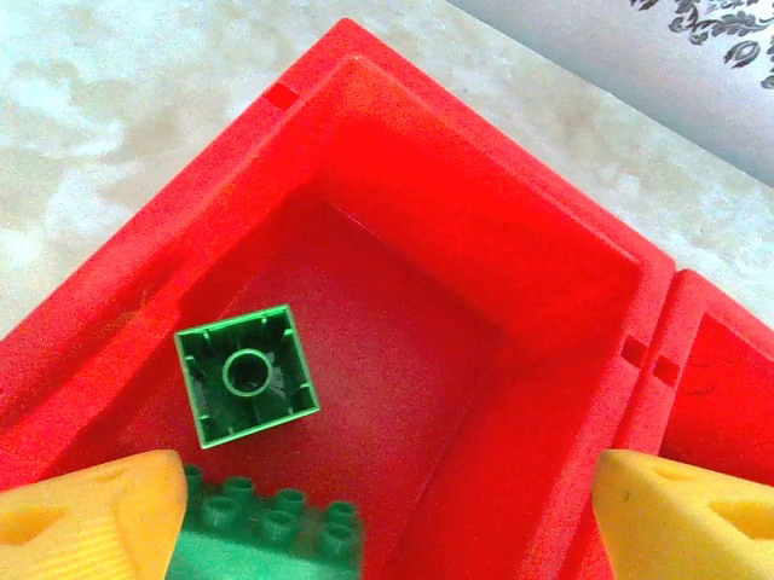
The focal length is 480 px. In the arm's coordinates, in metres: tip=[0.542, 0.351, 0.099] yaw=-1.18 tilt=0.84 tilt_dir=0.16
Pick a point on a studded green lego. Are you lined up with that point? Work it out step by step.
Studded green lego: at (267, 527)
Going straight down, the gripper lands at: (333, 474)
Offset right in the picture: about -0.021 m
Offset up in the picture: about -0.013 m
Picture right, in the arm's axes = (cos(yaw), sin(yaw)) = (cos(-1.18), sin(-1.18)) = (0.381, -0.925)
Picture up, in the arm's axes = (-sin(yaw), cos(yaw)) = (0.925, 0.381)
Move = offset right * picture right + offset up * picture up = -0.021 * (0.381, -0.925) + (-0.013) * (0.925, 0.381) = (-0.020, 0.014) m
Target = tip + move = (0.542, 0.351) + (-0.020, 0.014) = (0.522, 0.365) m
Distance to move = sqrt((-0.020)^2 + 0.014^2) = 0.024 m
Lined up (within 0.02 m)? 0.024 >= 0.02, so no
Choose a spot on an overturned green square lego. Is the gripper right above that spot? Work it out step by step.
Overturned green square lego: at (248, 376)
Going straight down, the gripper lands at: (333, 474)
Offset right in the picture: about -0.030 m
Offset up in the picture: about 0.027 m
Picture right, in the arm's axes = (cos(yaw), sin(yaw)) = (cos(-1.18), sin(-1.18)) = (0.381, -0.925)
Picture up, in the arm's axes = (-sin(yaw), cos(yaw)) = (0.925, 0.381)
Move = offset right * picture right + offset up * picture up = -0.030 * (0.381, -0.925) + 0.027 * (0.925, 0.381) = (0.014, 0.038) m
Target = tip + move = (0.542, 0.351) + (0.014, 0.038) = (0.556, 0.389) m
Distance to move = sqrt(0.014^2 + 0.038^2) = 0.040 m
Lined up (within 0.02 m)? 0.040 >= 0.02, so no
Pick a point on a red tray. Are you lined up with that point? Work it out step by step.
Red tray: at (484, 181)
Going straight down, the gripper lands at: (333, 474)
Offset right in the picture: about 0.034 m
Offset up in the picture: about 0.081 m
Picture right, in the arm's axes = (cos(yaw), sin(yaw)) = (cos(-1.18), sin(-1.18)) = (0.381, -0.925)
Picture up, in the arm's axes = (-sin(yaw), cos(yaw)) = (0.925, 0.381)
Move = offset right * picture right + offset up * picture up = 0.034 * (0.381, -0.925) + 0.081 * (0.925, 0.381) = (0.088, -0.001) m
Target = tip + move = (0.542, 0.351) + (0.088, -0.001) = (0.630, 0.350) m
Distance to move = sqrt(0.088^2 + (-0.001)^2) = 0.088 m
Lined up (within 0.02 m)? 0.088 >= 0.02, so no
